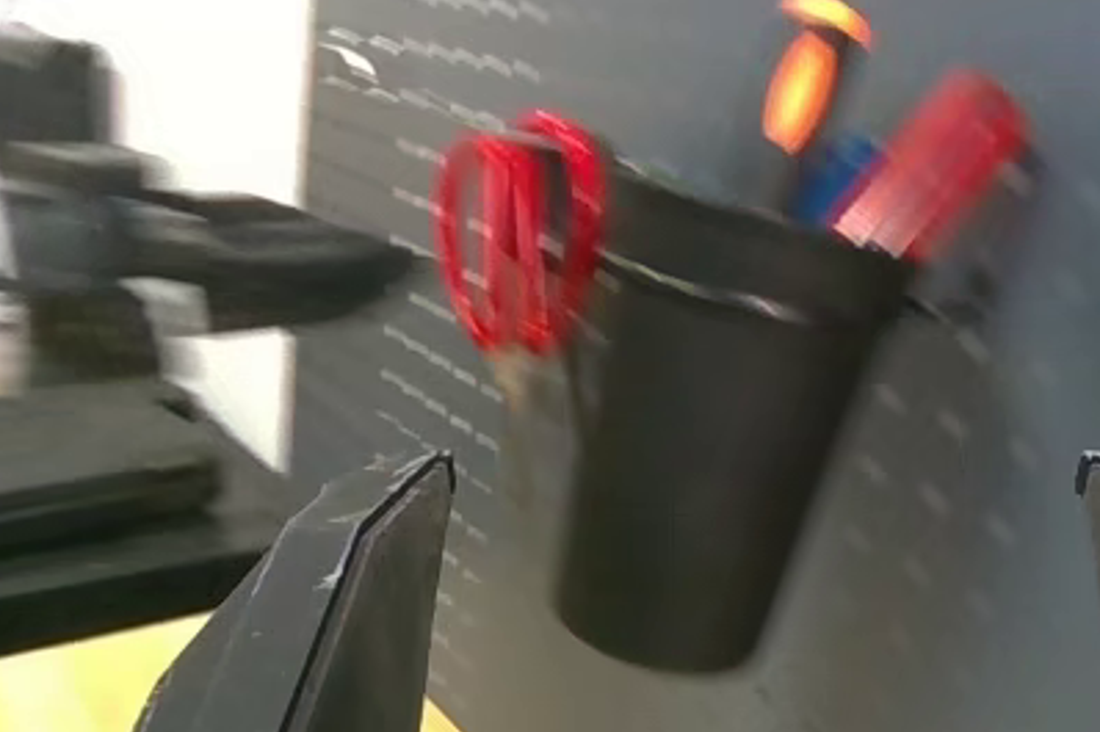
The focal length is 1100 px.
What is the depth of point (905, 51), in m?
0.329
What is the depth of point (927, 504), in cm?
33.6
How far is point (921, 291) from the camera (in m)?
0.330
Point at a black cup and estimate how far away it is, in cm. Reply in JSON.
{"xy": [739, 319], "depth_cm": 25.9}
